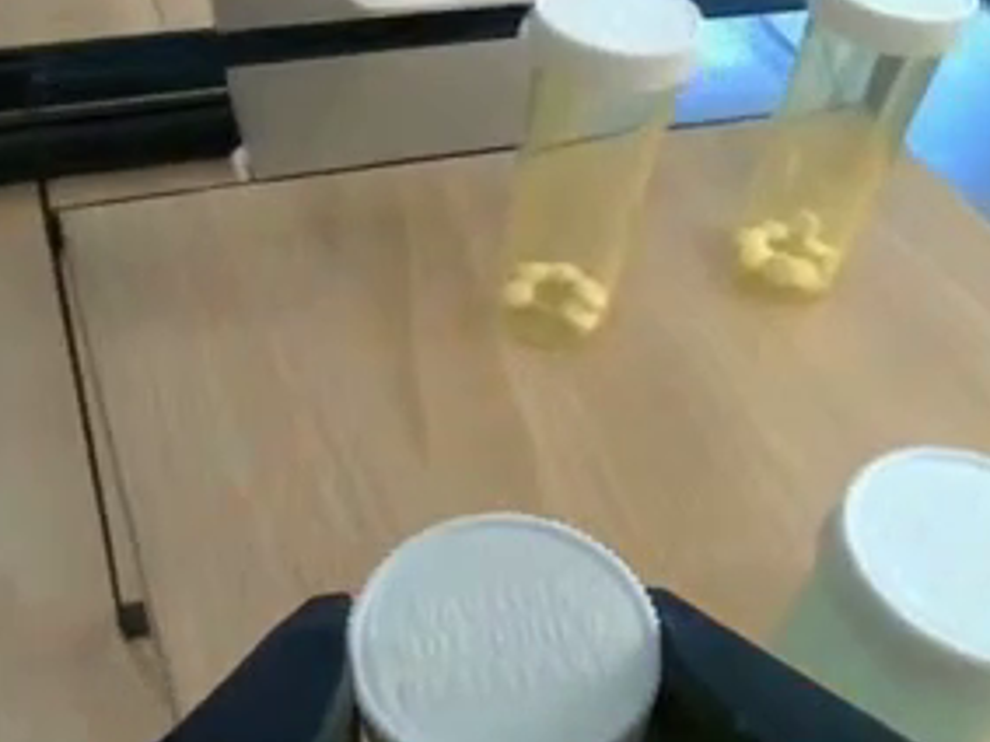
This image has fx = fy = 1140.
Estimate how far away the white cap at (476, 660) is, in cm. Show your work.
True size ≈ 2.4 cm
Endpoints: (352, 619), (644, 717)
Size in the image = √((644 - 352)² + (717 - 619)²) = 308 px
Distance from the camera = focal length × true size / size in the image = 1140 × 2.4 / 308 = 8.9 cm
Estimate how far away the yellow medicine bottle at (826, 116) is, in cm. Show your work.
True size ≈ 2.3 cm
Endpoints: (784, 95), (899, 153)
Size in the image = √((899 - 784)² + (153 - 95)²) = 129 px
Distance from the camera = focal length × true size / size in the image = 1140 × 2.3 / 129 = 20.3 cm
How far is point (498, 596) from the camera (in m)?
0.094
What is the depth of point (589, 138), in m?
0.184
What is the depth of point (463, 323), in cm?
21.3
